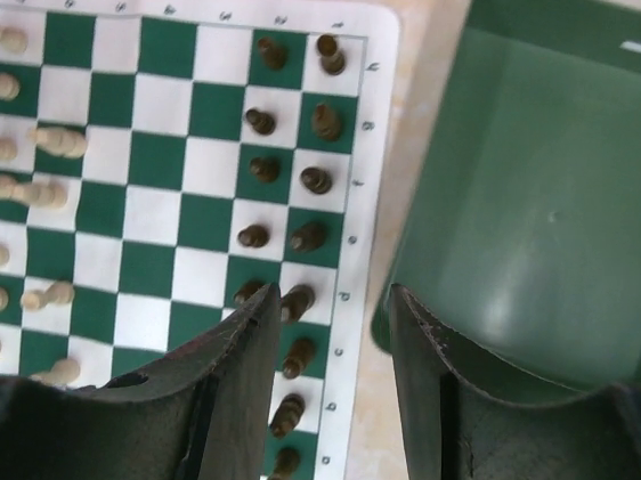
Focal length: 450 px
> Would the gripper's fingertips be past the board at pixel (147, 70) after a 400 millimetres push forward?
Yep
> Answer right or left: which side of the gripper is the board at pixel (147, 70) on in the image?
left
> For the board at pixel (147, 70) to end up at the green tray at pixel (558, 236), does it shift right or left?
right
